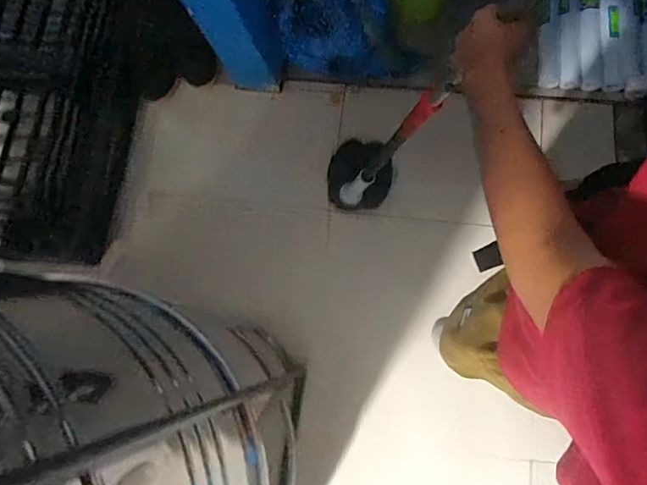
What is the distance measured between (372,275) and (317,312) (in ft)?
0.718

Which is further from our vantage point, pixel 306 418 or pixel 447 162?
pixel 306 418

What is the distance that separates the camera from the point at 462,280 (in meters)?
1.629

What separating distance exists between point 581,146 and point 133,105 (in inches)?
56.14

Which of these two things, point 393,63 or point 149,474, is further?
point 393,63

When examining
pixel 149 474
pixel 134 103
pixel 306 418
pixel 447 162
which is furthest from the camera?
pixel 134 103

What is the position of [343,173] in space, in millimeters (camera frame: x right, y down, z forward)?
(60, -192, 1347)

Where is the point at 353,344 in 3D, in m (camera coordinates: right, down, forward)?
(0.104, 0.323, 1.575)

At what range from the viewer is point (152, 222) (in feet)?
5.162

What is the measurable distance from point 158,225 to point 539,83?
1.264m

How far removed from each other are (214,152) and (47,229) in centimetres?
50.9

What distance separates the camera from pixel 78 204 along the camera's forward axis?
1.623 meters

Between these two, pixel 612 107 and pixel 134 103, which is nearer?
pixel 612 107

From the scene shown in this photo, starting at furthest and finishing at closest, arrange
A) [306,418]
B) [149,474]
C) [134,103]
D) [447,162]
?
[134,103]
[306,418]
[447,162]
[149,474]

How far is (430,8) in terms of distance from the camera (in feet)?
4.550

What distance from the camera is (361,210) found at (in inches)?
55.99

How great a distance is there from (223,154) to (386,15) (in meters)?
0.680

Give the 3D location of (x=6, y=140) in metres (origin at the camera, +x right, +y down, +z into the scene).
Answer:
(-0.891, -0.301, 1.581)

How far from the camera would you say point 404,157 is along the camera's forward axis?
1345 mm

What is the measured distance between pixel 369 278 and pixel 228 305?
446 millimetres

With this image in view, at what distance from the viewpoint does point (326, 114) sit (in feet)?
5.370

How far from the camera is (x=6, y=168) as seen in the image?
1560 millimetres

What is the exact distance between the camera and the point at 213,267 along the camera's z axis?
1595 millimetres
